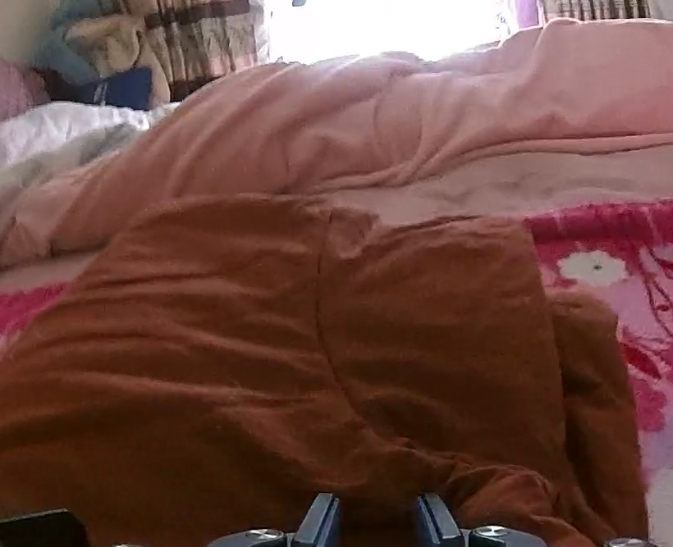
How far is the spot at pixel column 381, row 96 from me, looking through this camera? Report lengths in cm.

79.9cm or so.

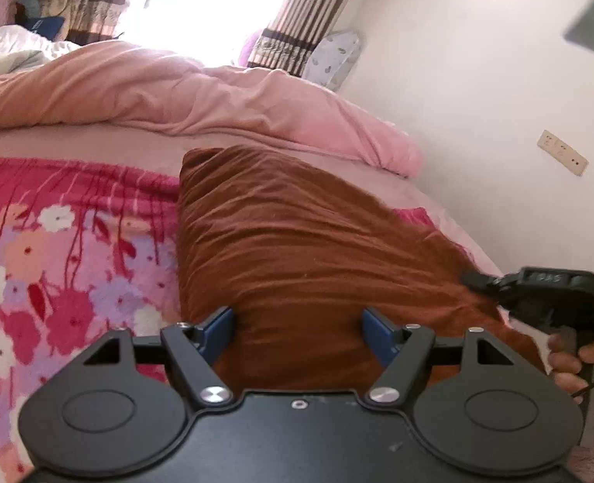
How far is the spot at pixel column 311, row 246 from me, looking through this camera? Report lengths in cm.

18.8cm or so.

